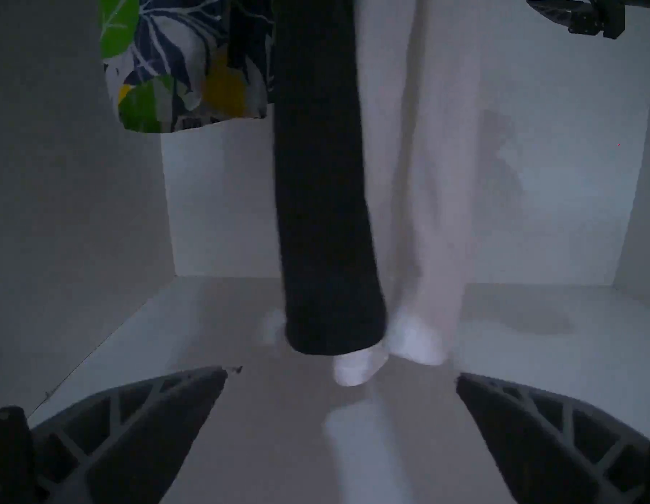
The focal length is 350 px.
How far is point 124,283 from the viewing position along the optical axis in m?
0.573

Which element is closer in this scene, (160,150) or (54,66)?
(54,66)

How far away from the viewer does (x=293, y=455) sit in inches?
12.62

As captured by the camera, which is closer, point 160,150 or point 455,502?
point 455,502

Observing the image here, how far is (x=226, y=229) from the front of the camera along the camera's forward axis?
729mm

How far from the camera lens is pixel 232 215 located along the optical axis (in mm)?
720

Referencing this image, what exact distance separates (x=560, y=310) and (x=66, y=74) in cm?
88.2

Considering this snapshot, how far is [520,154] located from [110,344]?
80.5cm

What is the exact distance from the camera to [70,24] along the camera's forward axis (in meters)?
0.407

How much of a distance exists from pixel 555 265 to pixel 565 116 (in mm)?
319

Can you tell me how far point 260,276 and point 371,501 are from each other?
54.5cm

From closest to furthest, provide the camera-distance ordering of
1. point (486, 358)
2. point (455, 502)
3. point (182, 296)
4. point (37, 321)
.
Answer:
1. point (455, 502)
2. point (37, 321)
3. point (486, 358)
4. point (182, 296)

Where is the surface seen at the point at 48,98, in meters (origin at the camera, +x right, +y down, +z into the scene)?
(-0.342, -0.194, 0.390)

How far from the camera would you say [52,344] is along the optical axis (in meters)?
0.409

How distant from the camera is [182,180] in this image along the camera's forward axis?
700 millimetres

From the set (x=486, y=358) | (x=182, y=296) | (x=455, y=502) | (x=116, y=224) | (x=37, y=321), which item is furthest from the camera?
(x=182, y=296)

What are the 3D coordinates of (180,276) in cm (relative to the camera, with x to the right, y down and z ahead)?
(-31.8, 5.1, 76.6)

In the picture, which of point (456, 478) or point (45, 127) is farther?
point (45, 127)

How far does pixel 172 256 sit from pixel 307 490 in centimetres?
59.3

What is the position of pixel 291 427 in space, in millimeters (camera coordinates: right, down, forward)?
(-36, 186, 355)

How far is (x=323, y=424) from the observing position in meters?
0.361

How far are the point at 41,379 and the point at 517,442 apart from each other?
1.698 feet

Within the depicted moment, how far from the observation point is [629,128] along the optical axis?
0.638 meters
